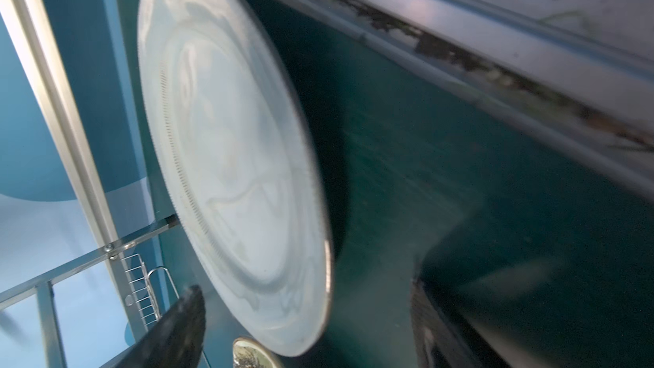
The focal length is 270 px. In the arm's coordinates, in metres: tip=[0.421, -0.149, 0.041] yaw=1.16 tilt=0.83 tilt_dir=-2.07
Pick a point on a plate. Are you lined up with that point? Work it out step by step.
Plate: pixel (234, 150)
Spot straight below the gripper: (326, 281)
Error right in the picture ≈ -0.081 m
Error up in the picture ≈ 0.024 m
Picture right, in the arm's axes = (cos(yaw), sin(yaw)) = (cos(1.16), sin(1.16)) = (0.399, 0.917)
Picture up, in the arm's axes = (-sin(yaw), cos(yaw)) = (-0.917, 0.399)
Move = error right × picture right + error up × picture up = -0.081 × (0.399, 0.917) + 0.024 × (-0.917, 0.399) = (-0.054, -0.065) m
Target = tip + move = (0.421, -0.149) + (-0.054, -0.065) = (0.367, -0.214) m
Length of the move = √((-0.054)² + (-0.065)²) = 0.085 m
Lined up (within 0.02 m)? 0.085 ≥ 0.02, so no
